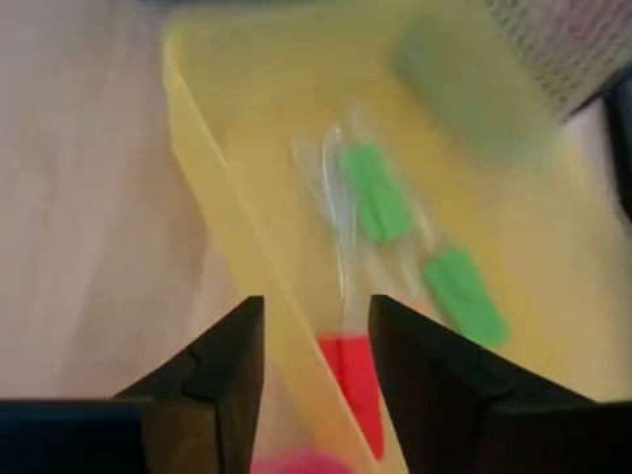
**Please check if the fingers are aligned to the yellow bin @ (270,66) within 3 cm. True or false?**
false

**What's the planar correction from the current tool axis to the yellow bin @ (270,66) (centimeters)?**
1.3 left, 6.2 up

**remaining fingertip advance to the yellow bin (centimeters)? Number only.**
14.2

